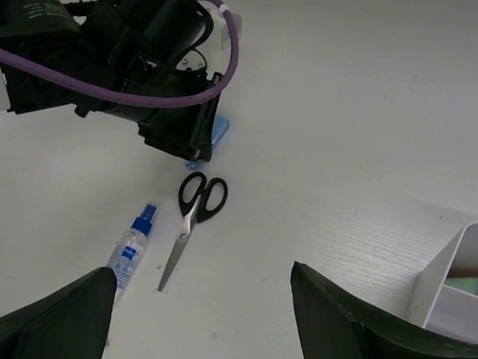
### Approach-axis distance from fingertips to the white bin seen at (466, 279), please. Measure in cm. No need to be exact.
9 centimetres

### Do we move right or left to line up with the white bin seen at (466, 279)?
right

